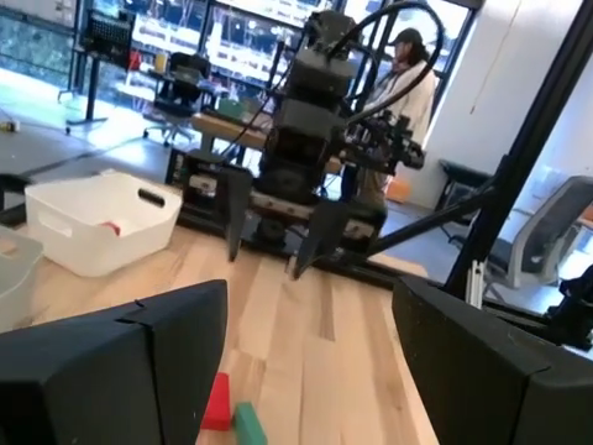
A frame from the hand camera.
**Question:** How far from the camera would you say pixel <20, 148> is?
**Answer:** 2.90 m.

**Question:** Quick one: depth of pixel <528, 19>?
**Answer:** 4.01 m.

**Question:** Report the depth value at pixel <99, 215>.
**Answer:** 0.64 m.

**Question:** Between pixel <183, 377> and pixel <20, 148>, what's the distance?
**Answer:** 3.55 m.

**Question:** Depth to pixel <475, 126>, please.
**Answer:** 4.28 m.

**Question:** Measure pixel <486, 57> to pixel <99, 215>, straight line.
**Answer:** 4.42 m.

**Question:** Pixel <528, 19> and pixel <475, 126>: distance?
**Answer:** 1.09 m.

